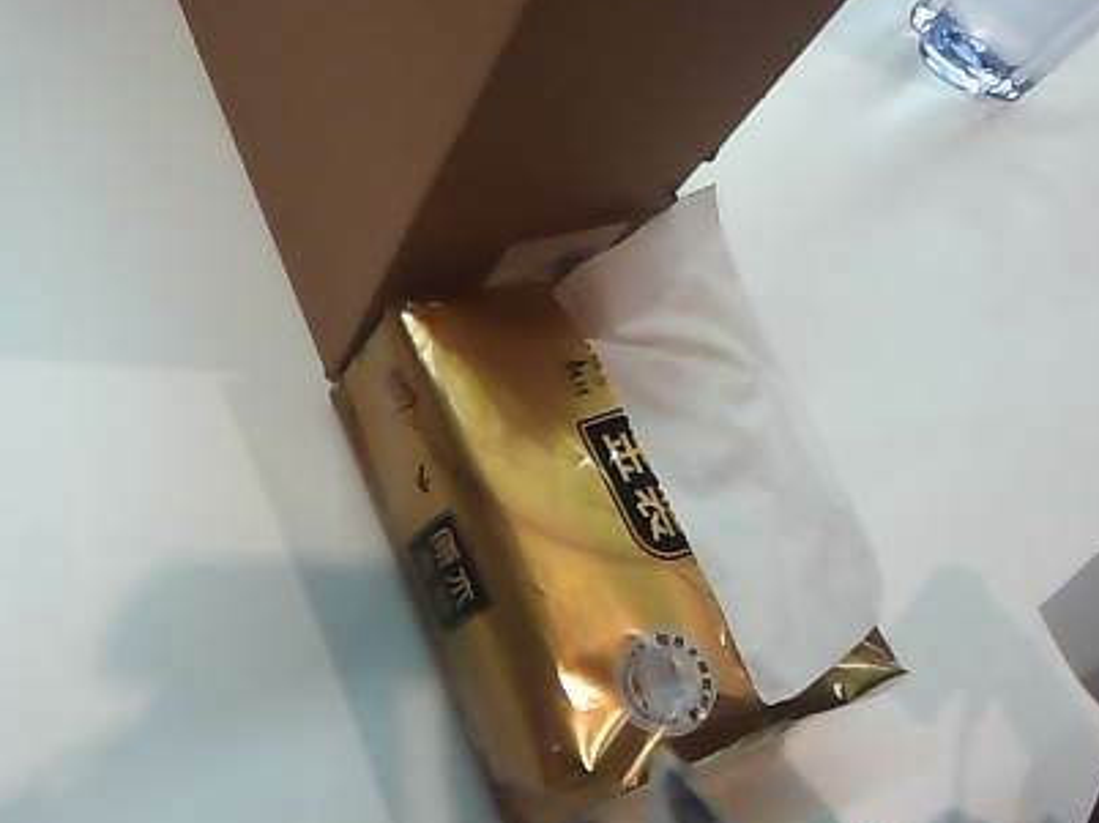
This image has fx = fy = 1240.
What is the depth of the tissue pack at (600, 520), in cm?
30.8
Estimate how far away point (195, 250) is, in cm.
38.3
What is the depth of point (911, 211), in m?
0.496
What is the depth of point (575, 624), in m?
0.297
